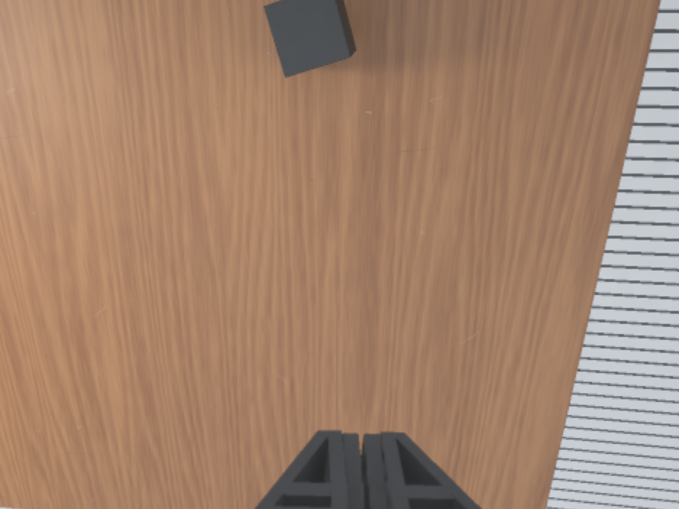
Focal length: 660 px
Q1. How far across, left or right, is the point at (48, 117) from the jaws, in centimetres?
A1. Left by 16.3 centimetres

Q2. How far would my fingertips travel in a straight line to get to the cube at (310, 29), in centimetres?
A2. 27.6 centimetres

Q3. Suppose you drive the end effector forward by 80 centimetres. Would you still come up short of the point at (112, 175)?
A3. No

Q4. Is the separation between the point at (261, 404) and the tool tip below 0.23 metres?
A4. No

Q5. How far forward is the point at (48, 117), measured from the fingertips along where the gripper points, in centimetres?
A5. 32.6 centimetres

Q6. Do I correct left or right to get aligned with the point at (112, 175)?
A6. Left

